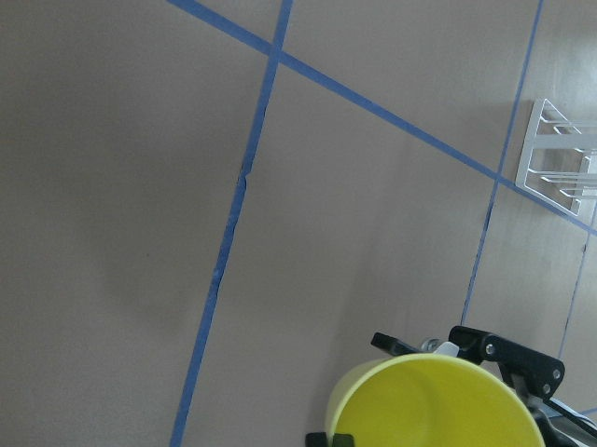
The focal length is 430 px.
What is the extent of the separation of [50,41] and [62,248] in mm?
125

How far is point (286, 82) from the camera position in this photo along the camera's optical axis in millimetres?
361

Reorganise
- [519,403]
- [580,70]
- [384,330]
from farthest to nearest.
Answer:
[580,70]
[384,330]
[519,403]

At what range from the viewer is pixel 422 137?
1.581ft

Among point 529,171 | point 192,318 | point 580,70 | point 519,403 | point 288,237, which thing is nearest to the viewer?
point 519,403

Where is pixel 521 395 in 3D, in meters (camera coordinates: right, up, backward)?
(0.158, -0.120, -0.306)

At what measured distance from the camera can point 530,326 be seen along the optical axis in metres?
0.74

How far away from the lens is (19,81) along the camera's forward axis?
0.813ft

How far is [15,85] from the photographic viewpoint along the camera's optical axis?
247mm

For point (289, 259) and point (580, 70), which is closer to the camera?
point (289, 259)

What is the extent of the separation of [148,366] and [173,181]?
0.14 metres

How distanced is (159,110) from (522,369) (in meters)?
0.31

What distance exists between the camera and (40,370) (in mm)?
277

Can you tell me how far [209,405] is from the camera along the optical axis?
14.21 inches

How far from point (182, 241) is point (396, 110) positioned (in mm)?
262

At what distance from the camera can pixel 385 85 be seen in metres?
0.43

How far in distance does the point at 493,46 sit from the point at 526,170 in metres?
0.19

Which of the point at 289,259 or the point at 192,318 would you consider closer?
the point at 192,318

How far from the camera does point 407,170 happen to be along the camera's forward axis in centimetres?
47.5

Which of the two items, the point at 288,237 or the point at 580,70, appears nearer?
the point at 288,237

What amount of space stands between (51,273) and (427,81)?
40.5 cm

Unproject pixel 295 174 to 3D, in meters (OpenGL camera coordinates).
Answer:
(-0.003, 0.045, -0.381)

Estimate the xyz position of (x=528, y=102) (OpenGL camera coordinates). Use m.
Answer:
(0.328, 0.177, -0.620)
